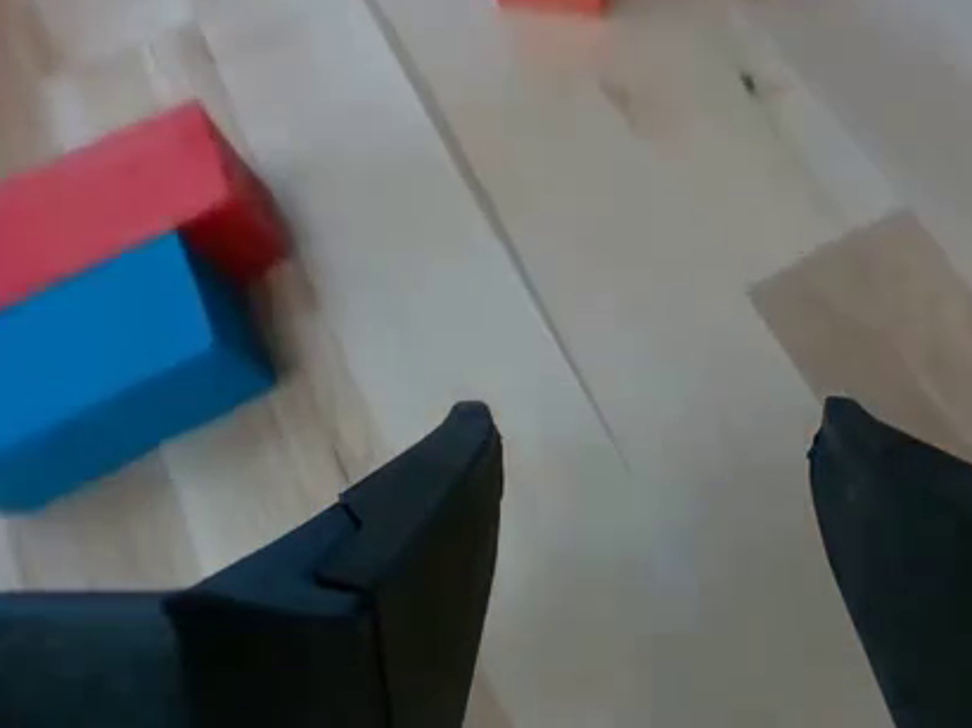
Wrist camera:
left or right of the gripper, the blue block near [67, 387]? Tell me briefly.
I'm going with left.
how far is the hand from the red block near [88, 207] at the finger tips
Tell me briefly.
I estimate 12.8 centimeters.
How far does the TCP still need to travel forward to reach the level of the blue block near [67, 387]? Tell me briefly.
3.2 centimeters more.
